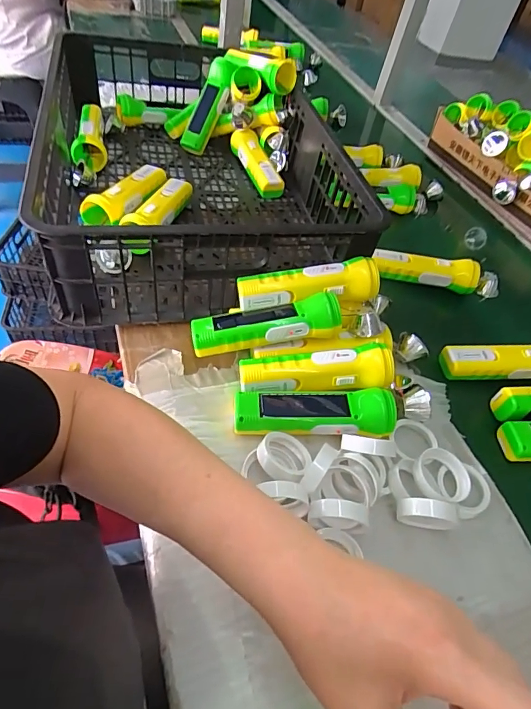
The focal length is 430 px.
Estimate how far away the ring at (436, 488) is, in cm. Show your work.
Edge pixels: (413, 476), (469, 476)
Physical span ≈ 5.4 cm
Apparent span = 469 - 413 = 56 px
Distance from the camera = focal length · physical span / apparent span = 430 · 5.4 / 56 = 41.5 cm
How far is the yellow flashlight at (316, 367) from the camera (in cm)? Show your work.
Edge pixels: (239, 374), (394, 365)
Physical span ≈ 16.9 cm
Apparent span = √((394 - 239)² + (374 - 365)²) = 155 px
Distance from the camera = focal length · physical span / apparent span = 430 · 16.9 / 155 = 46.9 cm
